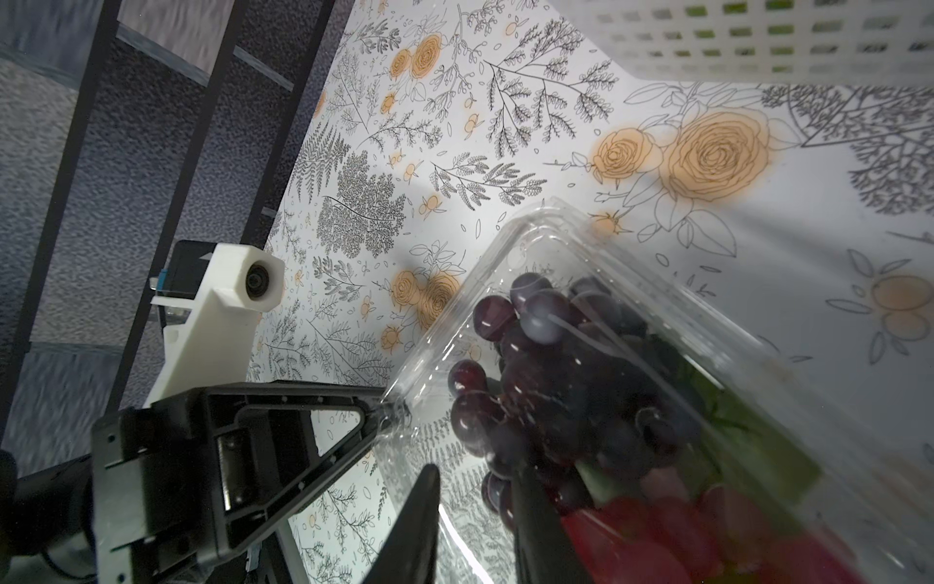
(1) Say someone nudges the container at column 793, row 441 straight away from the middle of the picture. Would it slide right or left?
(1) right
(2) left
Solution: (1) right
(2) If something struck the white perforated plastic basket at column 802, row 41 on its left as seen in the photo, would the white perforated plastic basket at column 802, row 41 move toward the edge or the middle of the frame?
(1) the edge
(2) the middle
Solution: (1) the edge
